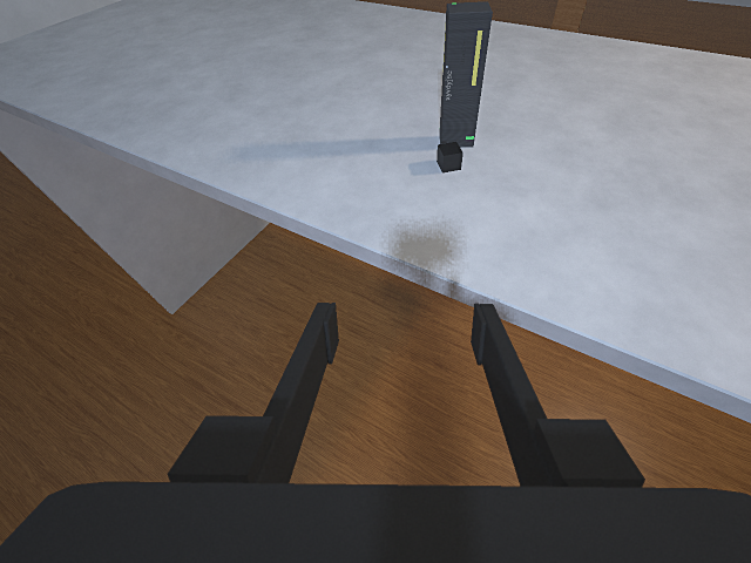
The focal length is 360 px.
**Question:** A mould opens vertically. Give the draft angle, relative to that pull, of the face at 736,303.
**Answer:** 90°.

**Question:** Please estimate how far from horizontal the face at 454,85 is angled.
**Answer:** 90°.

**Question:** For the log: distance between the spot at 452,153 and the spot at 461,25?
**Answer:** 130 mm.

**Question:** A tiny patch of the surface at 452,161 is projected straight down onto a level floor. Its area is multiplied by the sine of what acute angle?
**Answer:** 1°.

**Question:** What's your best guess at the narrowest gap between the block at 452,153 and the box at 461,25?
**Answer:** 24 mm.

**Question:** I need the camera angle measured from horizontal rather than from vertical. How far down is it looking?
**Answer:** 53°.

